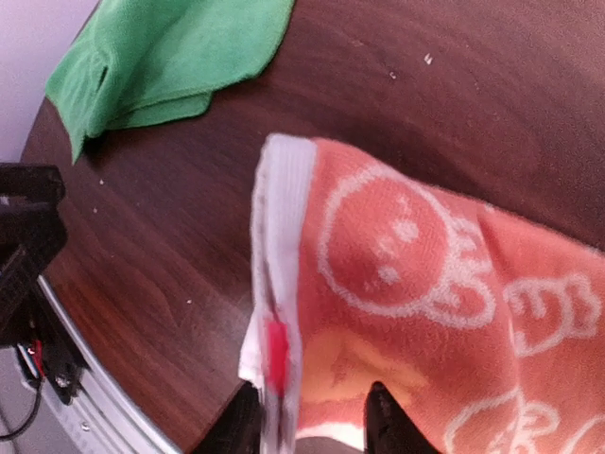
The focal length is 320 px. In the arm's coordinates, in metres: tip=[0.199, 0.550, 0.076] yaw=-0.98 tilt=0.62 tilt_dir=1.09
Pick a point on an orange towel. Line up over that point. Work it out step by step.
Orange towel: pixel (410, 286)
Spot straight below the gripper: (337, 367)
Error right in the picture ≈ 0.029 m
Error up in the picture ≈ 0.034 m
Picture right, in the arm's axes = (cos(yaw), sin(yaw)) = (cos(-0.98), sin(-0.98)) = (0.557, -0.830)
Picture up, in the arm's axes = (-sin(yaw), cos(yaw)) = (0.830, 0.557)
Move = error right × picture right + error up × picture up = 0.029 × (0.557, -0.830) + 0.034 × (0.830, 0.557) = (0.044, -0.005) m
Goal = tip + move = (0.199, 0.550) + (0.044, -0.005) = (0.243, 0.545) m
Length of the move = √(0.044² + (-0.005)²) = 0.044 m
Lined up already (within 0.02 m)? 0.044 ≥ 0.02, so no
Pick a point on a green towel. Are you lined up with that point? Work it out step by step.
Green towel: pixel (147, 61)
Spot straight below the gripper: (337, 367)
Error right in the picture ≈ -0.129 m
Error up in the picture ≈ 0.181 m
Picture right, in the arm's axes = (cos(yaw), sin(yaw)) = (cos(-0.98), sin(-0.98)) = (0.557, -0.830)
Picture up, in the arm's axes = (-sin(yaw), cos(yaw)) = (0.830, 0.557)
Move = error right × picture right + error up × picture up = -0.129 × (0.557, -0.830) + 0.181 × (0.830, 0.557) = (0.078, 0.208) m
Goal = tip + move = (0.199, 0.550) + (0.078, 0.208) = (0.277, 0.758) m
Length of the move = √(0.078² + 0.208²) = 0.222 m
Lined up (within 0.02 m)? 0.222 ≥ 0.02, so no
